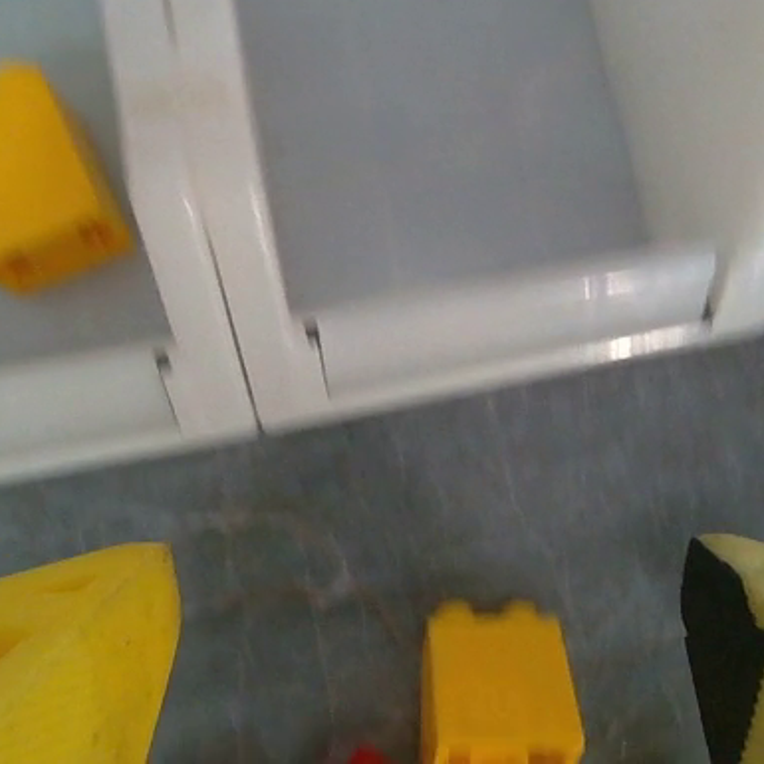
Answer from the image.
Suppose someone pokes the yellow-orange studded plastic brick @ <14, 183> so it slides left in the picture; does it go toward the centre or away from the centre of the frame?
Answer: Away from the centre
In a copy of this image mirrored left-to-right, is the yellow-orange studded plastic brick @ <14, 183> to the left or right of the yellow-orange lego @ <499, 703>?
Answer: Right
Should a rope on the yellow-orange lego @ <499, 703> be pulled rightwards to centre it in the frame?
Answer: No
